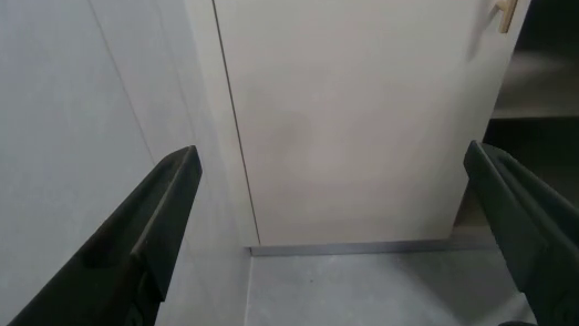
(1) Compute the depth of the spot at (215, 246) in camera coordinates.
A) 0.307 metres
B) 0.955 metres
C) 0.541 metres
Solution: C) 0.541 metres
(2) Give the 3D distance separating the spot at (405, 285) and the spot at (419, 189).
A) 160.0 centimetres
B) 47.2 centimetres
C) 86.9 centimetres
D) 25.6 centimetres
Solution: D) 25.6 centimetres
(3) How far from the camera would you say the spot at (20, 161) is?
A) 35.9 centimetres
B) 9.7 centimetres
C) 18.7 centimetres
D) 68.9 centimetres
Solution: C) 18.7 centimetres
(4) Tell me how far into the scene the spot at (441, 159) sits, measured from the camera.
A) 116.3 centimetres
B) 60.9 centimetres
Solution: B) 60.9 centimetres
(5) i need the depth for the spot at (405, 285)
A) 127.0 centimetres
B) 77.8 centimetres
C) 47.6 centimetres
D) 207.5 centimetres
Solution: B) 77.8 centimetres
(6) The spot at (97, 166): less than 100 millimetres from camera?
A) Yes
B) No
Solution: B) No
